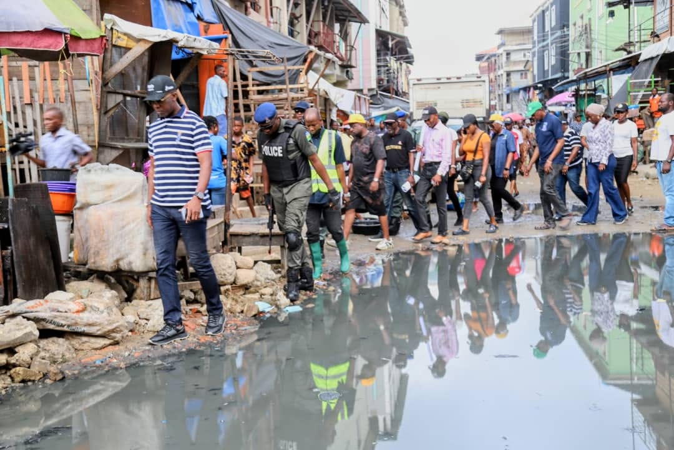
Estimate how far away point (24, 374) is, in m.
4.730
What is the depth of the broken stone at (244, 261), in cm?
711.3
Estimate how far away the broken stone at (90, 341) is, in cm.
535.2
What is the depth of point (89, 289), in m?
6.172
